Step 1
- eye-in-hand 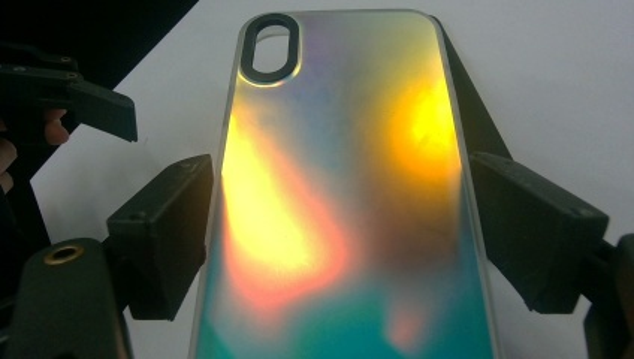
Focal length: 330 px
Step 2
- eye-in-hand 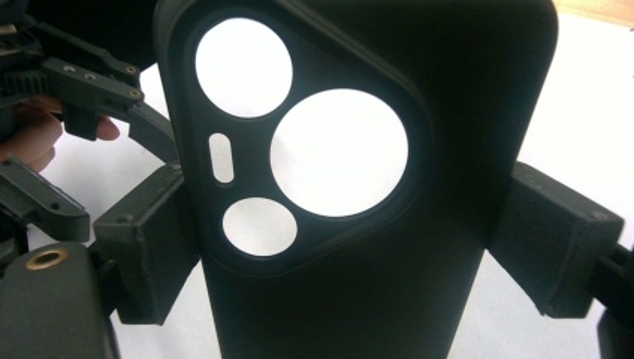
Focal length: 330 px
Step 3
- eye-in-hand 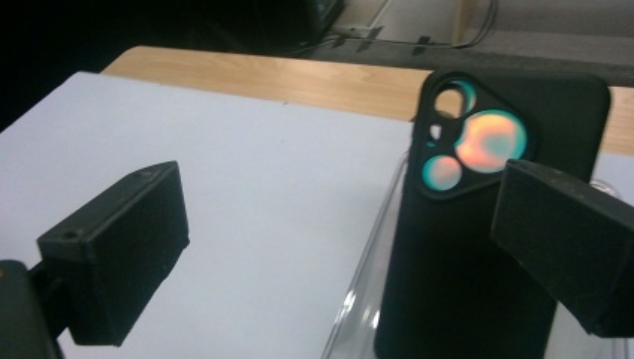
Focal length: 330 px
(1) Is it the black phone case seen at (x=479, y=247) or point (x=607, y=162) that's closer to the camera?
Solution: the black phone case seen at (x=479, y=247)
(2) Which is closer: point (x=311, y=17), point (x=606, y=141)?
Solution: point (x=606, y=141)
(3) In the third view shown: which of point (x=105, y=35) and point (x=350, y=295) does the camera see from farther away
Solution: point (x=105, y=35)
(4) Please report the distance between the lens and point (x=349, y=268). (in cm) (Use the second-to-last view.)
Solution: 8.7 centimetres
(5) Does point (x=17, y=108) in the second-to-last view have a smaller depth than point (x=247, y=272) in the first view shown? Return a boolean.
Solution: false
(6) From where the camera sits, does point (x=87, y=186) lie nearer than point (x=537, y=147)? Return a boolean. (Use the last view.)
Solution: false
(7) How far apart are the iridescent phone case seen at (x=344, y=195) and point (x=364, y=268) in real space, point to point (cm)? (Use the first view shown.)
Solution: 1.8 centimetres
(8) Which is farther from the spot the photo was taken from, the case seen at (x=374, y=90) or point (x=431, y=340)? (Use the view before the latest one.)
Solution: point (x=431, y=340)
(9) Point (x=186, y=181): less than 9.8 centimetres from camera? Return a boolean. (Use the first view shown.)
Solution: true
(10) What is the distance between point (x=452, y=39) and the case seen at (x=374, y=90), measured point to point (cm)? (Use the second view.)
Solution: 1.8 centimetres
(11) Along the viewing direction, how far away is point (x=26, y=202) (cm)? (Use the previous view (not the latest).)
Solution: 12.9 centimetres
